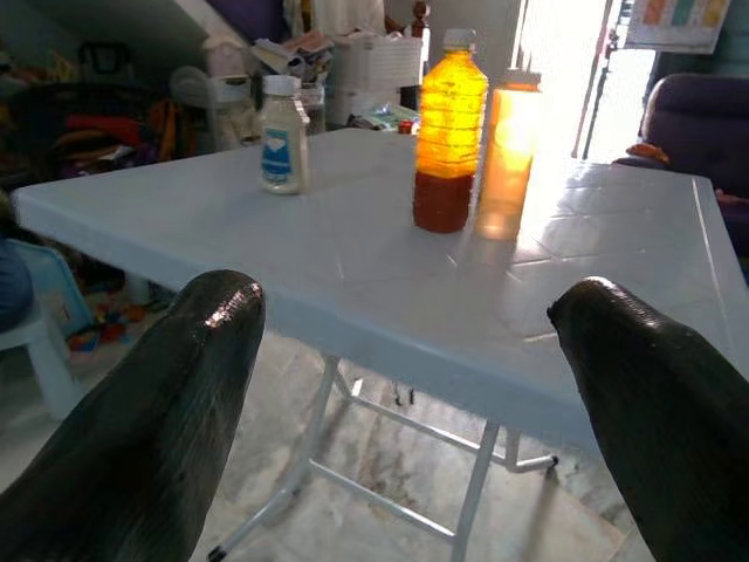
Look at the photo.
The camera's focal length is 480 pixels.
Measure longest side of the orange-filled bottle at (453, 90). [millimeters] Reply in plain English.
Answer: Around 197mm long.
i need the depth for the small white bottle at (284, 172)
[millimeters] Reply in plain English.
Answer: That's 587mm.
Give an estimate of the overall length of the small white bottle at (284, 172). [millimeters] Reply in plain English.
Answer: I'd put the small white bottle at (284, 172) at 137mm.
Is the orange-filled bottle at (453, 90) or the white cap at (276, 84) the nearer one? Reply in plain English.
Answer: The orange-filled bottle, by the look of it.
Could a parallel gripper set to 80mm close around the small white bottle at (284, 172)? Yes or no?
Answer: yes
